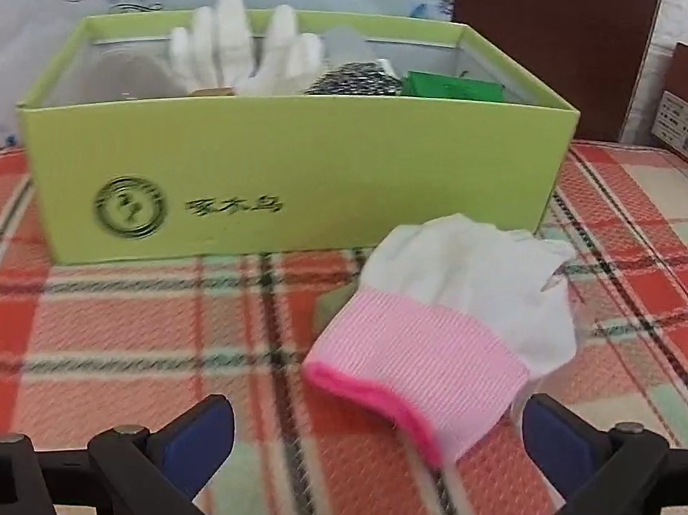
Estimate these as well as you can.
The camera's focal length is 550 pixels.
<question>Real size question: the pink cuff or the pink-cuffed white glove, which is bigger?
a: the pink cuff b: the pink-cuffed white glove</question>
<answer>b</answer>
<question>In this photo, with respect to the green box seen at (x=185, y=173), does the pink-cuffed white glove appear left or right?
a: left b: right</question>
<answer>b</answer>
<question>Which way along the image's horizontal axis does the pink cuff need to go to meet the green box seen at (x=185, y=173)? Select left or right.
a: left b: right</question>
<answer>a</answer>
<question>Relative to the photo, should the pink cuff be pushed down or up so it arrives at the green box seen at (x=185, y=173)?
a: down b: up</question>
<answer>b</answer>
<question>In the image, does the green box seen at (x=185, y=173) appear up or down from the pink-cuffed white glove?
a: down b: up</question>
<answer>b</answer>
